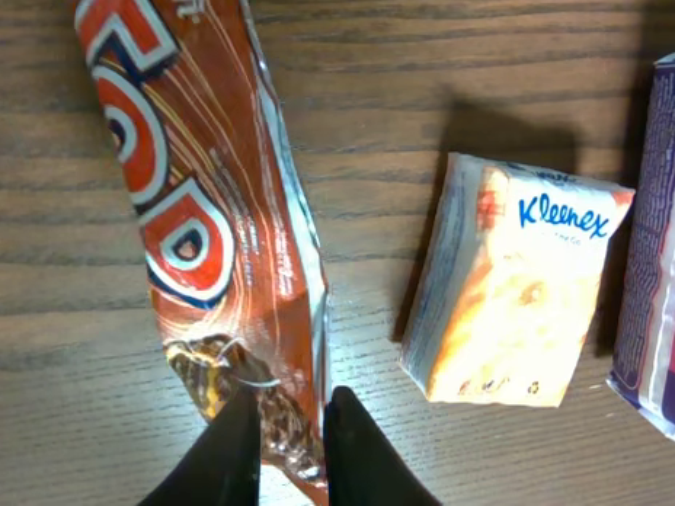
1. Approaching the shiny snack wrapper to sweep it over to the tissue pack: come at it from the left or right, in camera terms?
Left.
2. To slide the tissue pack away from the centre of the photo, which side of it should you push on, left or right?
Left.
3. Because of the shiny snack wrapper, which side of the frame is the safe lane, right or left?
Right.
4. Which of the shiny snack wrapper or the tissue pack sits with a smaller gap to the image's lower border?
The tissue pack.
